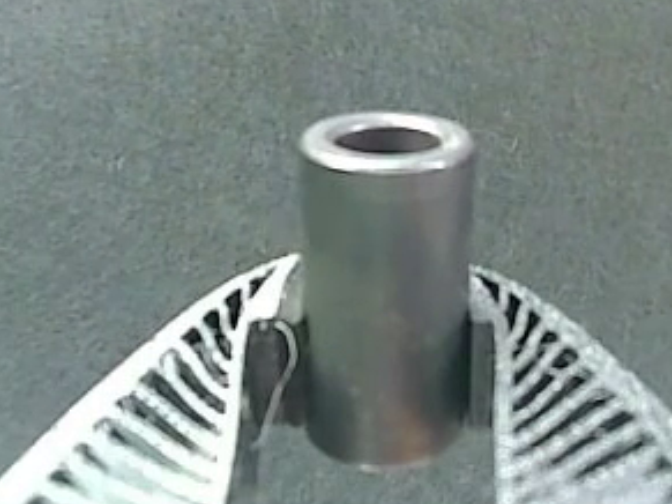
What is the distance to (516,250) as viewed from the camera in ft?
0.99

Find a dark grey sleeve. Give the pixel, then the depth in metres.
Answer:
(386, 236), 0.116 metres

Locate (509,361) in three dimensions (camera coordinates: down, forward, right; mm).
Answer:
(12, 114, 19)

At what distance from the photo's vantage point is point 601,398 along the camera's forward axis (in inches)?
4.18

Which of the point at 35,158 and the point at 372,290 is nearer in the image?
the point at 372,290

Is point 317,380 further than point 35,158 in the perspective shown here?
No

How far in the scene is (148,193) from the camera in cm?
28.3

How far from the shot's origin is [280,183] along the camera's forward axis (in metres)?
0.29

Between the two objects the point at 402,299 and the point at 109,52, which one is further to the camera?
the point at 109,52

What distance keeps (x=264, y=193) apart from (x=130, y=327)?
5.5 cm

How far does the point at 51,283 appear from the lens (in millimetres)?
261

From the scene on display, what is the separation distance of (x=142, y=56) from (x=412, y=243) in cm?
21.0

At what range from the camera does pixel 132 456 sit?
101 millimetres

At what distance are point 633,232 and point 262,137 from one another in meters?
0.12

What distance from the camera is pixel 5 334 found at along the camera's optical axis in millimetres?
251

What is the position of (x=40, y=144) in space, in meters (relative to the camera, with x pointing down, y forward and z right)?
(-0.029, 0.282, -0.078)

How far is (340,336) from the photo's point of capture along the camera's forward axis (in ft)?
0.40
